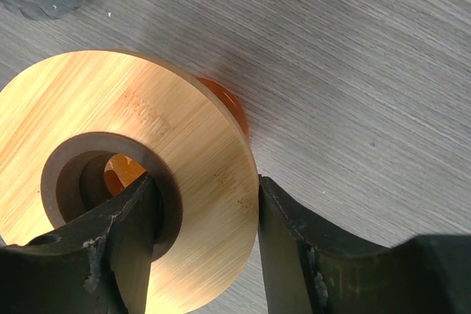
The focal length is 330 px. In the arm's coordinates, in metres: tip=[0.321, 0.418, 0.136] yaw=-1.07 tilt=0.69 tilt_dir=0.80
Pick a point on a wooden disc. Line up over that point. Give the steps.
Wooden disc: at (120, 93)
Going straight down, the gripper lands at: (207, 181)
Gap right in the picture ≈ -0.025 m
Gap up in the picture ≈ 0.041 m
Picture right, in the arm's axes = (cos(yaw), sin(yaw)) = (cos(-1.07), sin(-1.07)) = (0.480, -0.877)
Picture up, in the arm's axes = (-sin(yaw), cos(yaw)) = (0.877, 0.480)
Move = gap right * picture right + gap up * picture up = -0.025 * (0.480, -0.877) + 0.041 * (0.877, 0.480) = (0.024, 0.042) m
Goal = tip + move = (0.321, 0.418) + (0.024, 0.042) = (0.345, 0.460) m
Distance to move = sqrt(0.024^2 + 0.042^2) = 0.048 m
Lined up before moving (within 0.02 m)? 0.048 >= 0.02, so no
